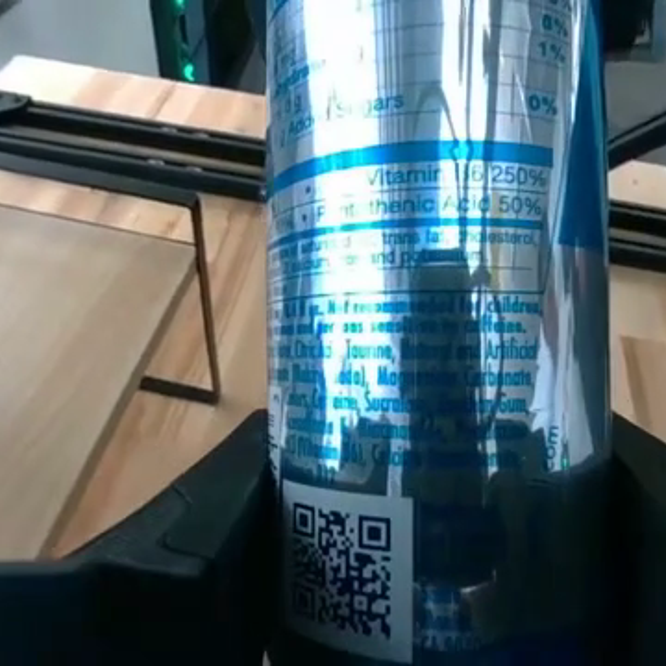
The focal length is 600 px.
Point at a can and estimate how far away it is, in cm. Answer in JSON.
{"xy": [431, 333], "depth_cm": 7.2}
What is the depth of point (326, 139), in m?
0.078
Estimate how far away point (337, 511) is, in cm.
7.5
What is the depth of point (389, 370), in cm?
7.3
